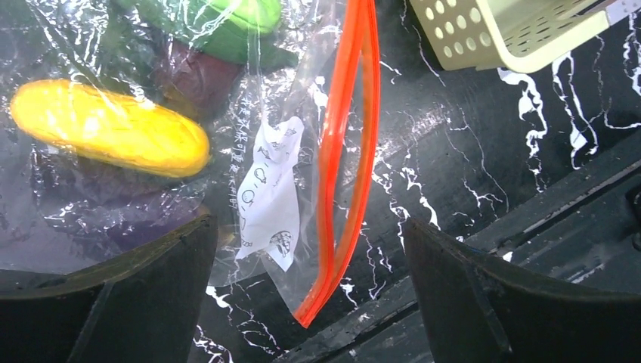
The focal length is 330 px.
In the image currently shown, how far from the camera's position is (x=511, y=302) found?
0.223ft

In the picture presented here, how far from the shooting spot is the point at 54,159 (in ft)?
0.569

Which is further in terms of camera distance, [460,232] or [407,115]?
[460,232]

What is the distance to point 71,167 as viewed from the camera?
0.178m

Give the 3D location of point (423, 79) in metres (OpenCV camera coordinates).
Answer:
(0.087, -0.084, 0.260)

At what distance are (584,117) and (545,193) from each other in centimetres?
7.3

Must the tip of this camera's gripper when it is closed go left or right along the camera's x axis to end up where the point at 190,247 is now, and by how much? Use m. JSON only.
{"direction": "left", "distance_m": 0.042}

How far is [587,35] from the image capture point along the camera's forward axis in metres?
0.183

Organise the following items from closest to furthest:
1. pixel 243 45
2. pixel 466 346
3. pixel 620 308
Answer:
1. pixel 620 308
2. pixel 466 346
3. pixel 243 45

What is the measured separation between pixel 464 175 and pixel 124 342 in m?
0.272

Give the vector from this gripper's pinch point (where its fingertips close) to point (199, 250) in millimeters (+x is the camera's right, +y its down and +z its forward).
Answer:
(-42, 8, -24)

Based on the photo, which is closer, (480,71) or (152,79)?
(152,79)

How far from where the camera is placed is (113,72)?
0.192 meters

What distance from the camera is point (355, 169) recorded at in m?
0.268

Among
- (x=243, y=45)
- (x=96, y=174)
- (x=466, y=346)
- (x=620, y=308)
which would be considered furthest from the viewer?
(x=243, y=45)

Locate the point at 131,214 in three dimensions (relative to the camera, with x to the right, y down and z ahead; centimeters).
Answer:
(-11.0, 1.8, 19.5)

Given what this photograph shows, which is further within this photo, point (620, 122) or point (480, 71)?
point (620, 122)

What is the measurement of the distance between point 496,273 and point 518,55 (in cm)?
16.2

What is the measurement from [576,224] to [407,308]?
0.587ft

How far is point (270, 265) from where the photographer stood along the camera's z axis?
0.839 feet

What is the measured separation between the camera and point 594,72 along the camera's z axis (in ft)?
0.905

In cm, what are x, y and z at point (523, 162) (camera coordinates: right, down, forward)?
(18.4, -1.9, 28.5)

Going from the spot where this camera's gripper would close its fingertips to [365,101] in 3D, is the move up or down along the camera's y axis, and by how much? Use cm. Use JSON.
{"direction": "up", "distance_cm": 7.4}

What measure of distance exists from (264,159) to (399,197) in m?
0.127

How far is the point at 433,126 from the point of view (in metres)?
0.269

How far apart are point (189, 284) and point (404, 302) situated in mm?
239

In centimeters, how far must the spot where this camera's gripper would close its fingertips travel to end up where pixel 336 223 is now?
12.8
